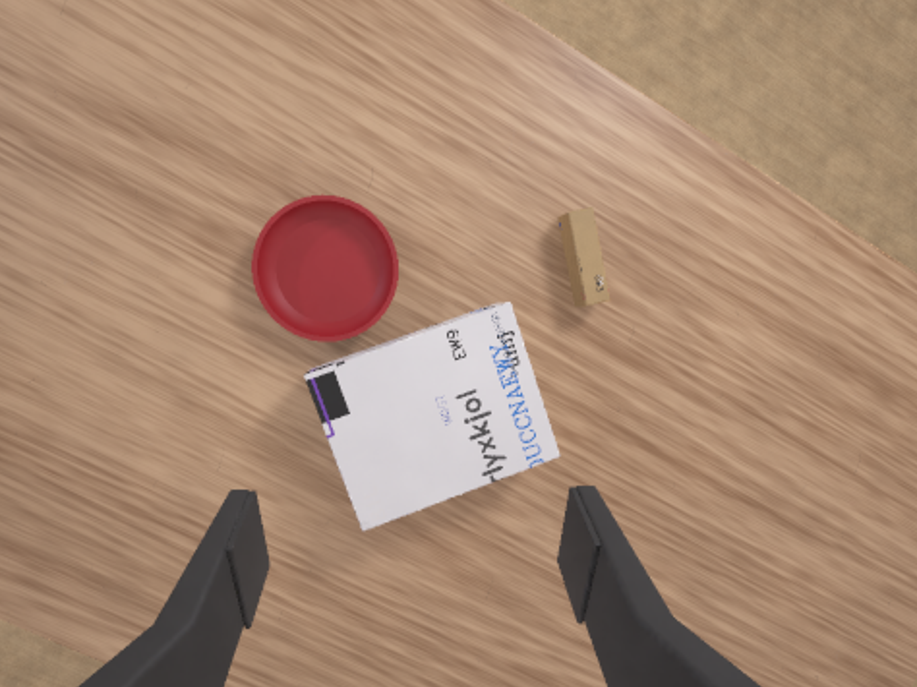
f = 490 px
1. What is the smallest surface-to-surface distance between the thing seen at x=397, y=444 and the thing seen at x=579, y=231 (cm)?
about 5.2 centimeters
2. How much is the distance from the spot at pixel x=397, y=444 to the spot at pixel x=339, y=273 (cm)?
about 11.4 centimeters
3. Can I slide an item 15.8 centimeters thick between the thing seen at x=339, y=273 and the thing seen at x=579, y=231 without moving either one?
no
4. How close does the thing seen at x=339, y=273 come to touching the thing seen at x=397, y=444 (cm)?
about 1.1 centimeters
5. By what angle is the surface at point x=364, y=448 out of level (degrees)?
about 0 degrees
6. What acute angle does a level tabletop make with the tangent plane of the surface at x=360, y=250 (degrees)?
about 1 degree
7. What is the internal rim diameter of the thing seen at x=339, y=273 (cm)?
about 8.3 centimeters
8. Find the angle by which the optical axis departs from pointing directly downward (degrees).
about 11 degrees
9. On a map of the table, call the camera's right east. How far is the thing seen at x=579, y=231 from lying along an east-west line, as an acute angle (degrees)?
about 77 degrees
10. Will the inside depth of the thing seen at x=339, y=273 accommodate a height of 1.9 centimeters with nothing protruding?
no
